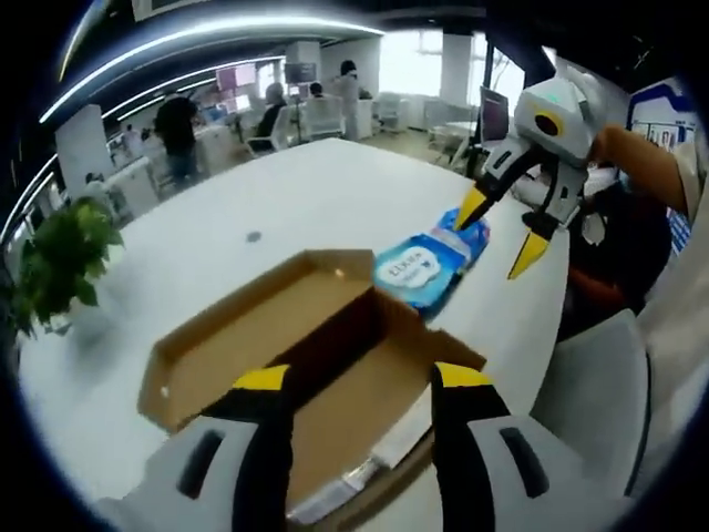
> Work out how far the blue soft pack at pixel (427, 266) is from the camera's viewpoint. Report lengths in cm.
36.3 cm
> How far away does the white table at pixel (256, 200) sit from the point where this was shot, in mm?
611 mm
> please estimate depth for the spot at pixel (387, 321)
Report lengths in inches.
11.3 in
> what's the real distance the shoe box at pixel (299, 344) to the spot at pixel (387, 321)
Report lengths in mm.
117 mm
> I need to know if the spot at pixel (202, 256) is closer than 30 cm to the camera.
No
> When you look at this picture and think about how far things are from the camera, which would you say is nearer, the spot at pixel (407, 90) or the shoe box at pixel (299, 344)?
The shoe box at pixel (299, 344)
